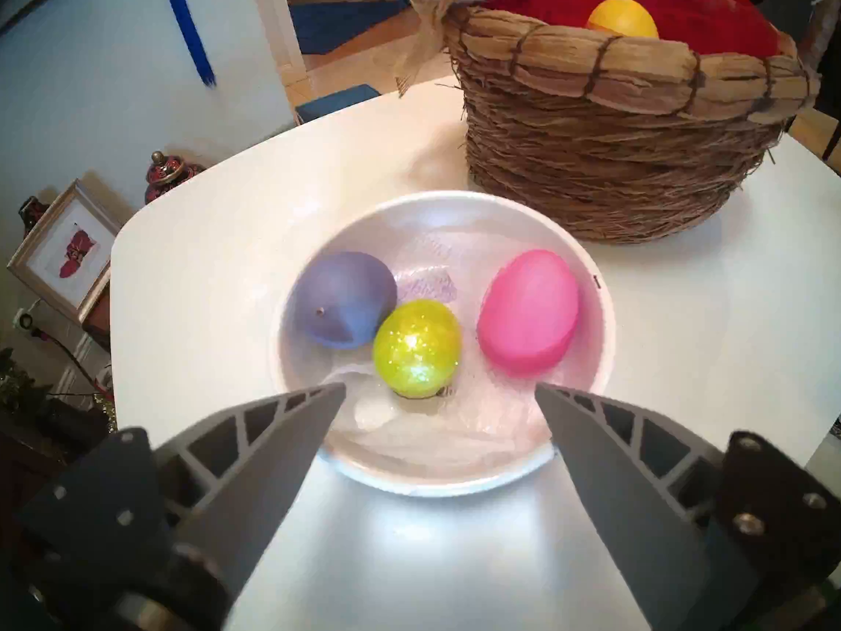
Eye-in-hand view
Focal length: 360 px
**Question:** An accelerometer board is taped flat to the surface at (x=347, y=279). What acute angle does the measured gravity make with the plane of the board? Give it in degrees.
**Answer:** 78 deg

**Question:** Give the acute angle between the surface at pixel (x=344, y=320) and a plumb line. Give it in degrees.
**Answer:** 46 deg

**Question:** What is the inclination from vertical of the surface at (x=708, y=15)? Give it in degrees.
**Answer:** 51 deg

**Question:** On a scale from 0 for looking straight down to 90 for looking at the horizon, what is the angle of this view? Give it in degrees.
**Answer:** 33 deg

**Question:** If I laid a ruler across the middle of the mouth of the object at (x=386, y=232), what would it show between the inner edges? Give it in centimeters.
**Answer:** 13 cm

